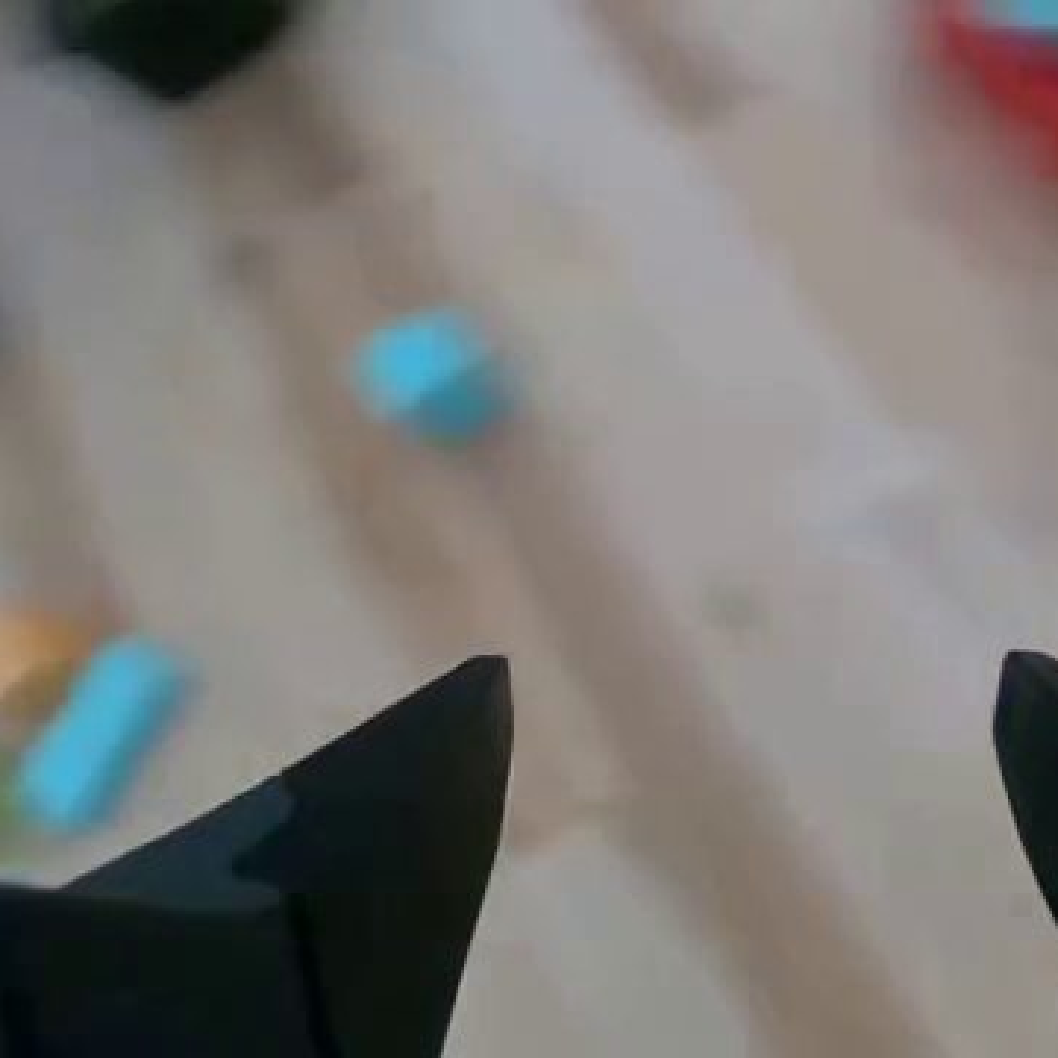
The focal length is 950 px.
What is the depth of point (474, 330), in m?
0.345
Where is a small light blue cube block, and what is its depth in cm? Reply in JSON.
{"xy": [430, 380], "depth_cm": 30.6}
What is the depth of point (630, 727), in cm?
28.9
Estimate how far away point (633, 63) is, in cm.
35.7
